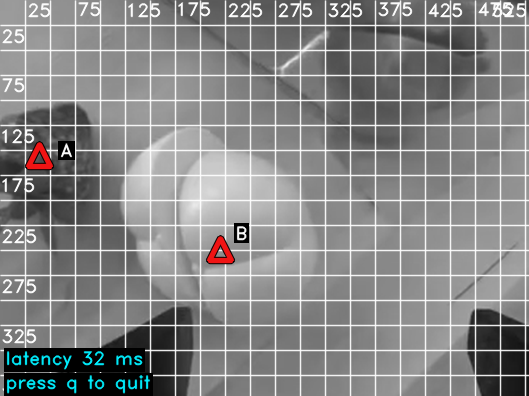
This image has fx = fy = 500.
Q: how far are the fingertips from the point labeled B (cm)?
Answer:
4.1 cm
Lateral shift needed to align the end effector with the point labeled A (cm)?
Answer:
8.2 cm to the left
